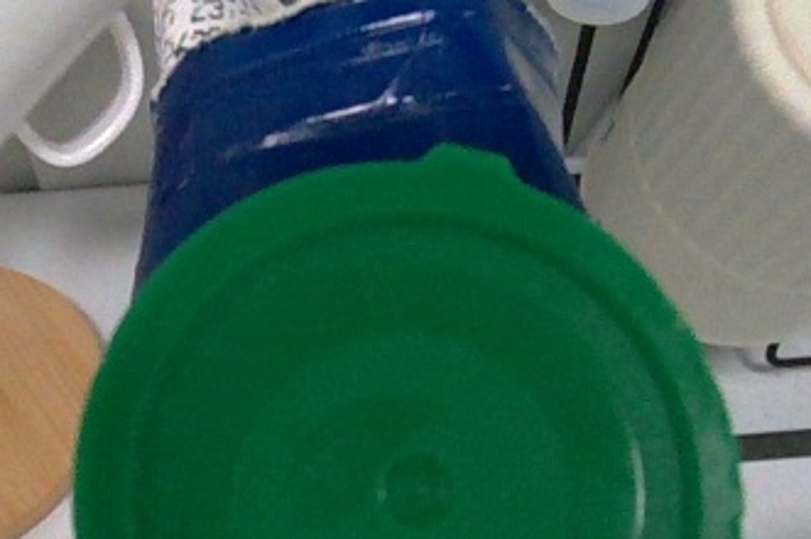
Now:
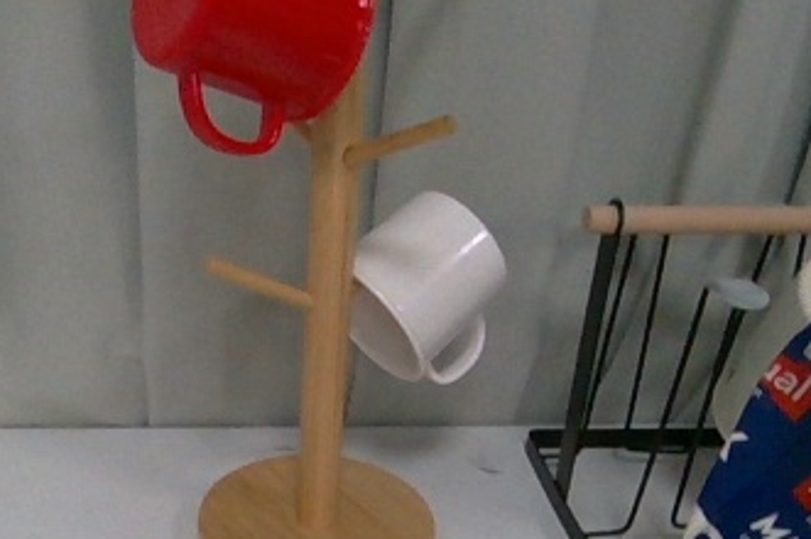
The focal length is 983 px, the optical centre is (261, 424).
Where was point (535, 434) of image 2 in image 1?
hidden
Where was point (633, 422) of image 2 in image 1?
hidden
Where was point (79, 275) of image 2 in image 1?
out of view
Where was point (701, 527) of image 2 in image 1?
out of view
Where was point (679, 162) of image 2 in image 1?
out of view
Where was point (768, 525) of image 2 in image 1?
out of view
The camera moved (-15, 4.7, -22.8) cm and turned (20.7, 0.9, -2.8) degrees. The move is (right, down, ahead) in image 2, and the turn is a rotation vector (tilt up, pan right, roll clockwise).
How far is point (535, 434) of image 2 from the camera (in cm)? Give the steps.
Same point in image 1: hidden, so can't triangulate
Depth ≈ 60.9 cm
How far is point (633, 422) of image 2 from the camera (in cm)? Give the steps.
Same point in image 1: hidden, so can't triangulate
Depth ≈ 60.3 cm
